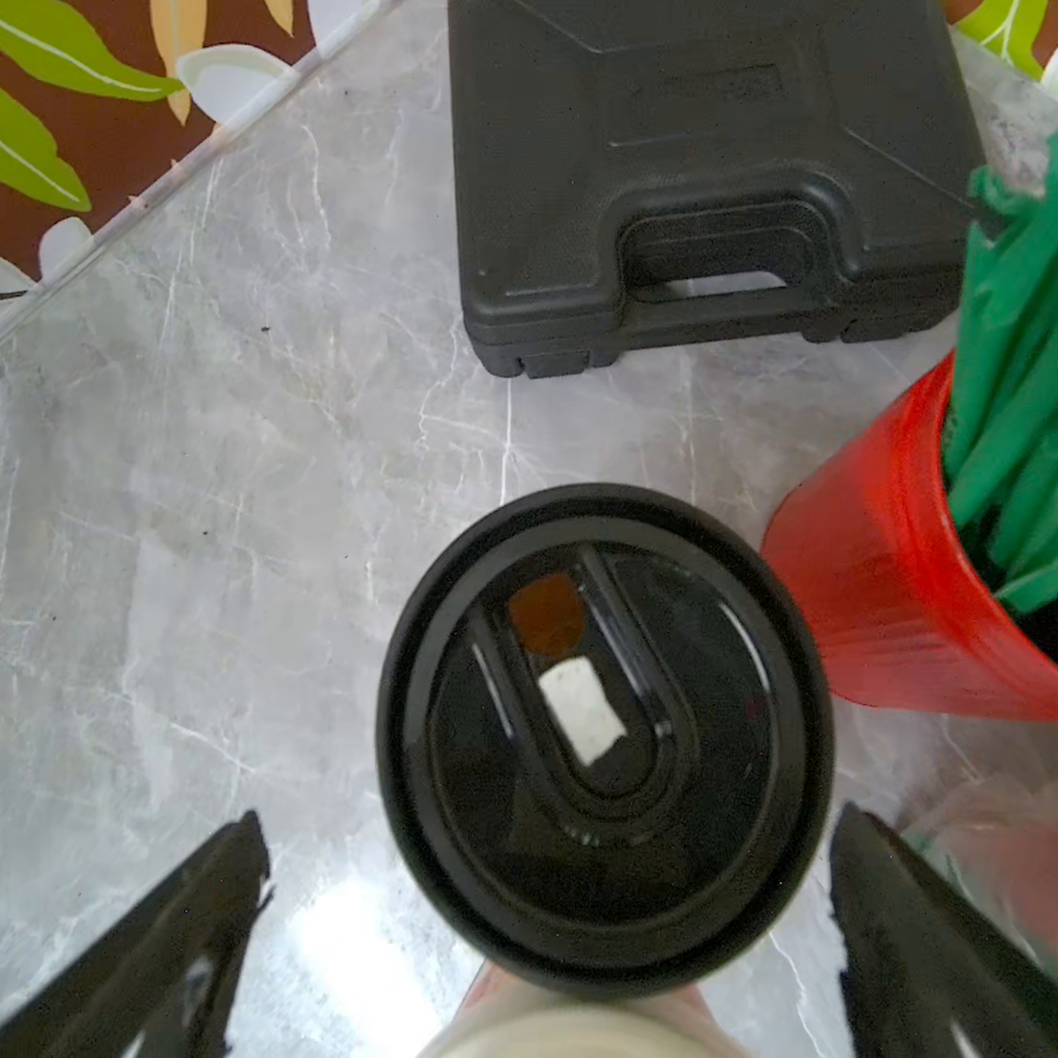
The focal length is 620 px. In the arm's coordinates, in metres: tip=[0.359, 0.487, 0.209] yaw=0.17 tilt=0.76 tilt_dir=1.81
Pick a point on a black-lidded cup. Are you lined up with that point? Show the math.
Black-lidded cup: at (603, 718)
Going straight down, the gripper lands at: (542, 842)
Offset right in the image ≈ 0.011 m
Offset up in the image ≈ 0.018 m
Image right, in the arm's axes = (cos(yaw), sin(yaw)) = (cos(0.17), sin(0.17)) = (0.986, 0.169)
Image up, in the arm's axes = (-sin(yaw), cos(yaw)) = (-0.169, 0.986)
Move = offset right × image right + offset up × image up = 0.011 × (0.986, 0.169) + 0.018 × (-0.169, 0.986) = (0.008, 0.020) m
New position = tip + move = (0.359, 0.487) + (0.008, 0.020) = (0.367, 0.507) m
Distance to move = √(0.008² + 0.020²) = 0.022 m
Lined up (within 0.02 m)? 0.022 ≥ 0.02, so no
